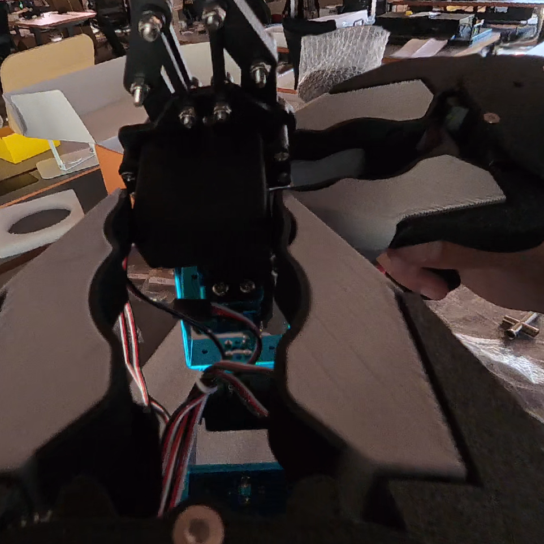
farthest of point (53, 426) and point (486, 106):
point (486, 106)
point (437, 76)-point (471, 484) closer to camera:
point (471, 484)
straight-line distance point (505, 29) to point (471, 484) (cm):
440
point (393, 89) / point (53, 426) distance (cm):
18
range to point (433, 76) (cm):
20
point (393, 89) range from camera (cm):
19
